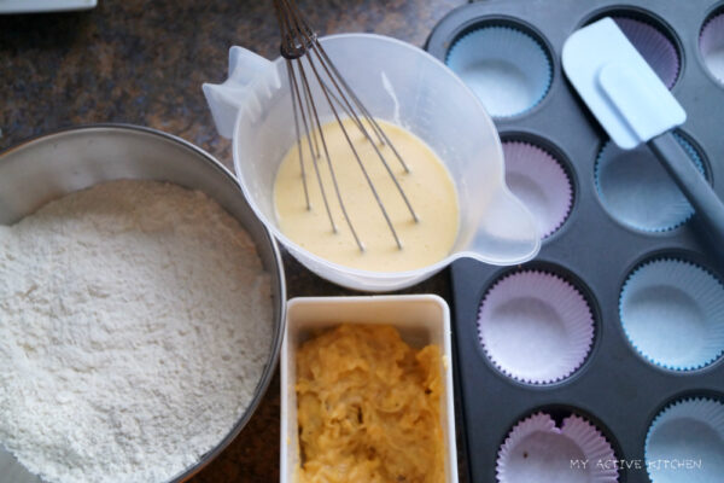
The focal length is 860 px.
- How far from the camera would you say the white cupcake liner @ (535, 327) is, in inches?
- It's about 19.6 inches away.
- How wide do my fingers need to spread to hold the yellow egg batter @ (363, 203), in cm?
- 10.3 centimetres
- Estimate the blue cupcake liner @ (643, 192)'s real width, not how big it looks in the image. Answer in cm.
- Maybe 6.6 centimetres.
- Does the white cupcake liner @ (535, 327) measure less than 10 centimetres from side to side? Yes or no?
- yes
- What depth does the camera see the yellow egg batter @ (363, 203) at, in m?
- Its depth is about 0.473 metres.
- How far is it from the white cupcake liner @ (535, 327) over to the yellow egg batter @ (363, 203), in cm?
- Straight line: 12.5 centimetres.
